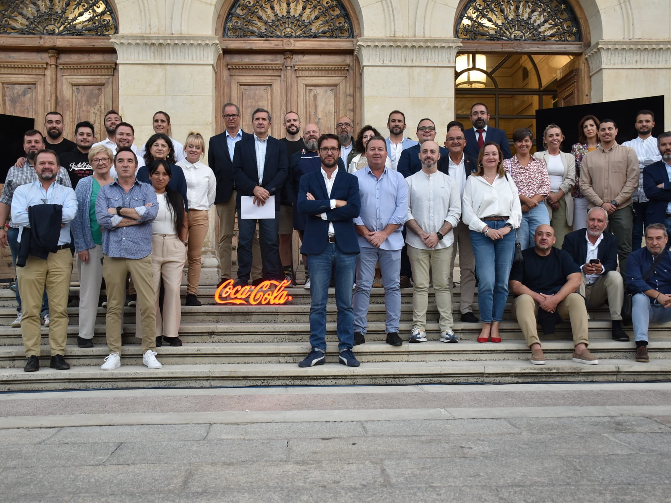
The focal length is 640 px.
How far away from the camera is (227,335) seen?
24.2 ft

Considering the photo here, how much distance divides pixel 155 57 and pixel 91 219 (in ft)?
16.2

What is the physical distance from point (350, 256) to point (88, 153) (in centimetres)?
338

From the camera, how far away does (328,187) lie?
6.94 meters

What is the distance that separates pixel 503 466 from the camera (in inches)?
154

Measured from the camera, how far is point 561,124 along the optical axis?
1028 cm

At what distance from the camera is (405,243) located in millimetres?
8390

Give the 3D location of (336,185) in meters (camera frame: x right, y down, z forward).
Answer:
(0.01, -0.71, 6.86)

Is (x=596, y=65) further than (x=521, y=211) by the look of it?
Yes

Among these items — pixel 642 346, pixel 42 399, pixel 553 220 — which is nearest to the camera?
pixel 42 399

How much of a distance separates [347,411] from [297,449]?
1094mm

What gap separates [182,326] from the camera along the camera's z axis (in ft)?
24.3

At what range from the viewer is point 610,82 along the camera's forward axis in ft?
37.6

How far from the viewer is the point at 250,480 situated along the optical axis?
3.72m

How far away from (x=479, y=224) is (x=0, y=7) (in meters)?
9.69

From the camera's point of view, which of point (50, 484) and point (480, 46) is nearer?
point (50, 484)

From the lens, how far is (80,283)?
7166 millimetres

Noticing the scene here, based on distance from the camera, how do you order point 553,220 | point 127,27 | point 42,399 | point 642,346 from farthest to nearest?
point 127,27 → point 553,220 → point 642,346 → point 42,399

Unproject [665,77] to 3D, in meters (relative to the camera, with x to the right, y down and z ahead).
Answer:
(5.89, -3.10, 11.42)

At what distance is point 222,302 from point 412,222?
99.1 inches

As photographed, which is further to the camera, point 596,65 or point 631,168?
point 596,65

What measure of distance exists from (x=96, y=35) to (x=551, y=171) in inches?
327

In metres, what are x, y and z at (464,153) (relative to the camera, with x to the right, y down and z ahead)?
(1.72, -1.31, 8.52)
